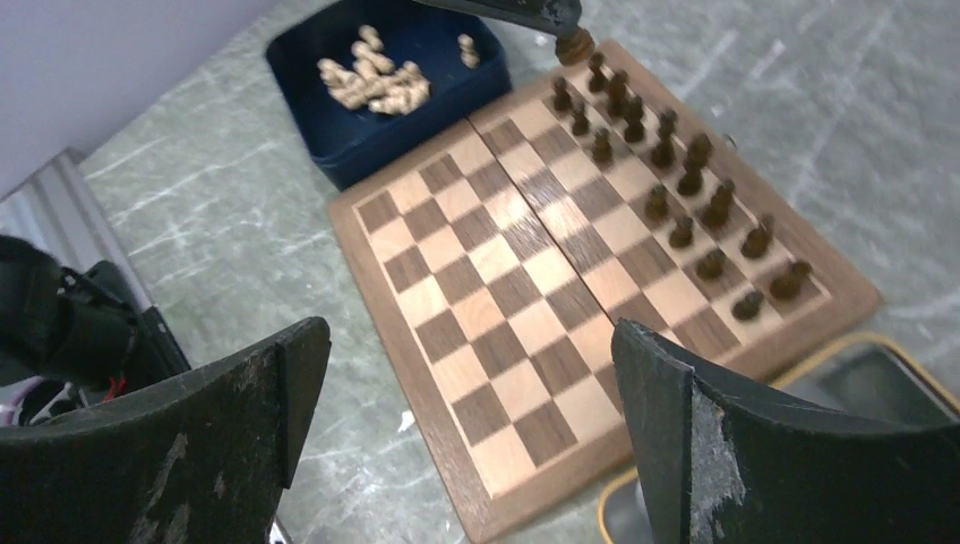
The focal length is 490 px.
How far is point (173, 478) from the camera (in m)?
0.078
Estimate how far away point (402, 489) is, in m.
0.333
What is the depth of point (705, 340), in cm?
30.3
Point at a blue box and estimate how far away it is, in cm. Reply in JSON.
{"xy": [474, 87], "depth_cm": 40.2}
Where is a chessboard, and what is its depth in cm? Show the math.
Pixel: (524, 237)
Endpoints: (398, 377), (751, 169)
Apparent size = √((751 - 398)² + (377 - 169)²) = 410 px
Real size ≈ 28.7 cm
Distance from the camera = focal length · real size / apparent size = 490 · 28.7 / 410 = 34.3 cm
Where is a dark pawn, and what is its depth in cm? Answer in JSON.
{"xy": [745, 311], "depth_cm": 29.4}
